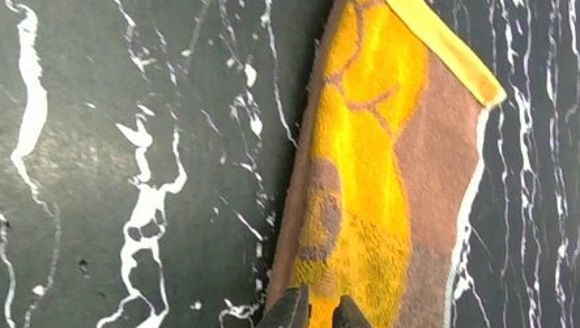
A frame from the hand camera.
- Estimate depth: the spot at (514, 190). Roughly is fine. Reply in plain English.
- In camera coordinates, the spot at (514, 190) has a depth of 412 millimeters.
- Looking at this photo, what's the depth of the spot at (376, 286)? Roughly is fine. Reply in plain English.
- The camera sees the spot at (376, 286) at a depth of 285 millimeters.
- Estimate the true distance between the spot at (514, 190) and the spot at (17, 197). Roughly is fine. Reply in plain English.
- The Euclidean distance from the spot at (514, 190) to the spot at (17, 197) measures 341 millimeters.
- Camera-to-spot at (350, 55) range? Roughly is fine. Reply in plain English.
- The camera's distance to the spot at (350, 55) comes out to 281 millimeters.
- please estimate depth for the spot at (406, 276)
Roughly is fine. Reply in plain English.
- The camera is separated from the spot at (406, 276) by 303 millimeters.
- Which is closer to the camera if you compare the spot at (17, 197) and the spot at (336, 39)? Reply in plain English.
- Between the spot at (17, 197) and the spot at (336, 39), the one more in the foreground is the spot at (17, 197).
